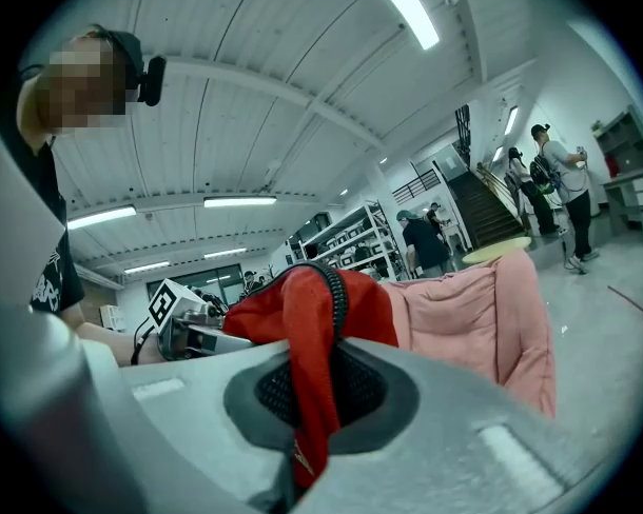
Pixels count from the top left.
**Could you estimate how far the point at [408, 324] is from the camera?**
About 0.62 m.

**How far does the camera sit from the point at [273, 154]?**
About 2.12 m.

**whether the point at [362, 232] is farther from the viewer than the point at [348, 253]**
Nope.

**Camera distance of the point at [201, 282]?**
About 4.58 m.

**Could you check if the point at [244, 169] is closer to the camera than 1.3 m?**
Nope.

**Not the pixel distance, the real one: how far is the point at [273, 154] from the point at [362, 232]?**
About 1.92 m.

